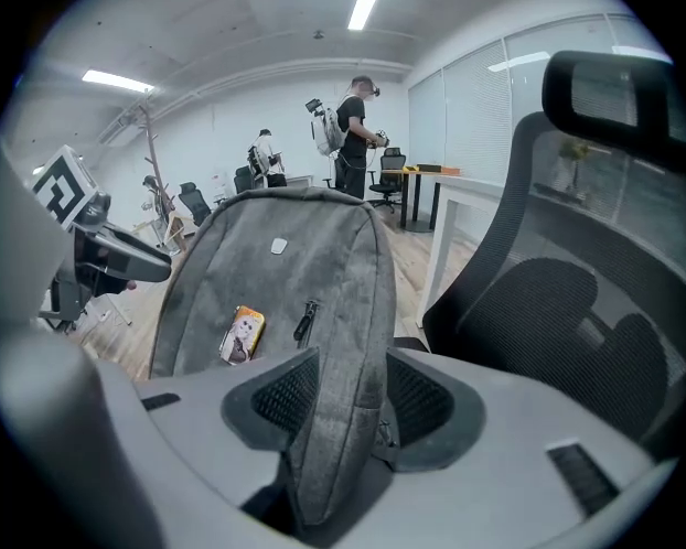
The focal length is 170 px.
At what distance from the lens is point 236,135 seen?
7.466ft

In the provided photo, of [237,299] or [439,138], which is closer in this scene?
[237,299]

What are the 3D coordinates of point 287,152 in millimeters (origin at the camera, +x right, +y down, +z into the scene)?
(-1040, -2218, 2570)

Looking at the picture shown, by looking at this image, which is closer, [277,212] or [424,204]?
[277,212]

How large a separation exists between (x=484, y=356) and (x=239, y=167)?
3.958 m

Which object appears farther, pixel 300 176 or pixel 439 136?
pixel 300 176

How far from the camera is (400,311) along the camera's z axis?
3.153ft

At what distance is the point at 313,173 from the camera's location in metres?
2.818

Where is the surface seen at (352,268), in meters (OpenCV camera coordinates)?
(0.010, -0.007, 0.184)

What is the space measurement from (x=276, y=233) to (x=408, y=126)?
3766mm

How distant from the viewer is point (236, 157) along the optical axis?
2.505 metres

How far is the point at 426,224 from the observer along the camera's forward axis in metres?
2.126

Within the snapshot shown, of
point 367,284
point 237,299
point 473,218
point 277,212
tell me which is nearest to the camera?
point 367,284

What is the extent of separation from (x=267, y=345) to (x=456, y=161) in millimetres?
2662

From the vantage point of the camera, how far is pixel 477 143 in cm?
124.6

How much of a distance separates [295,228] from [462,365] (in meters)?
0.226

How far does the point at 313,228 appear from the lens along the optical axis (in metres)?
0.213

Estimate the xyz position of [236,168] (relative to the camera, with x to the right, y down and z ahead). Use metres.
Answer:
(-2.092, -2.050, 2.613)

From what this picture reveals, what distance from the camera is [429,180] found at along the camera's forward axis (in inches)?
88.68

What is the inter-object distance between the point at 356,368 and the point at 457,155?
2632 millimetres

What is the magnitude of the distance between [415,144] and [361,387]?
359.0 centimetres

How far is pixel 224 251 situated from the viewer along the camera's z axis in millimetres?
216

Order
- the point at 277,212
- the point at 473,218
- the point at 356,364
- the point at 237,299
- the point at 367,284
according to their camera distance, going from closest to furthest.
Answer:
the point at 356,364 < the point at 367,284 < the point at 237,299 < the point at 277,212 < the point at 473,218
